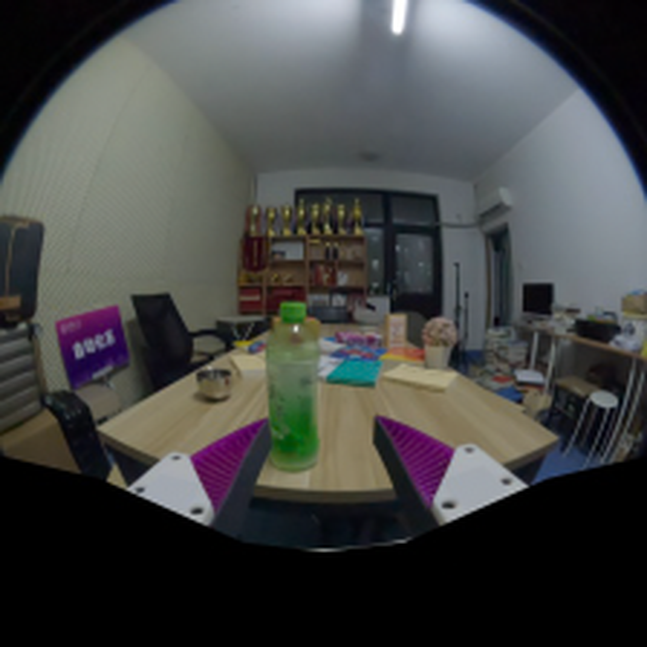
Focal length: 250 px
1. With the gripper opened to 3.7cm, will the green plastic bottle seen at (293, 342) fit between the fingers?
no
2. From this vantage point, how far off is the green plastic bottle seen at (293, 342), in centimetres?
It's 27.3cm away.
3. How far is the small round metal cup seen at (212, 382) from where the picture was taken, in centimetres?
47.5cm.
